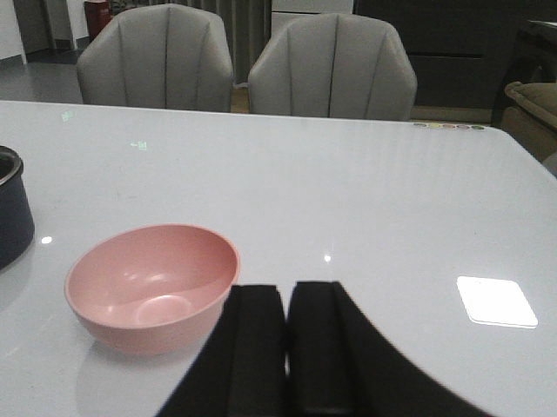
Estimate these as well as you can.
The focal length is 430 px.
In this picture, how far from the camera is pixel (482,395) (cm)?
Around 31.8 centimetres.
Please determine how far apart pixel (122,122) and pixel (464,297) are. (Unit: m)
Around 0.697 metres.
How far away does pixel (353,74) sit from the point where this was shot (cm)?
Around 127.8 centimetres.
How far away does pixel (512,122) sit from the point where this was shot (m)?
Around 1.530 metres.
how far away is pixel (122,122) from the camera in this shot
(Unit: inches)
Around 33.5 inches.
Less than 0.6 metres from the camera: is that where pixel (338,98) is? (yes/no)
No.
